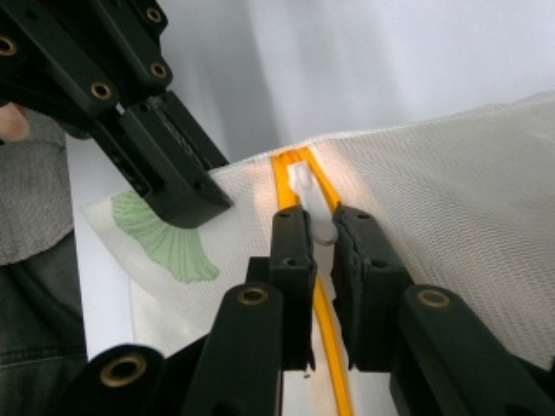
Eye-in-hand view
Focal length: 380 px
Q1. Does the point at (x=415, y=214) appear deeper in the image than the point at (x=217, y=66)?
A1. no

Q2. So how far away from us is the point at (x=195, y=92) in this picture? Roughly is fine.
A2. around 0.19 metres

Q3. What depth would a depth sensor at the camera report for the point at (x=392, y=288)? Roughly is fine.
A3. around 0.07 metres

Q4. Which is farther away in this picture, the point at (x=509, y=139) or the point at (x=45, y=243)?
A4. the point at (x=45, y=243)

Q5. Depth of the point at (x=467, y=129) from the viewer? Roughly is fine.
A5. around 0.14 metres

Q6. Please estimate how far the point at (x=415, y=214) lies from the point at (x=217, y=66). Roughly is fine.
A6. around 0.12 metres

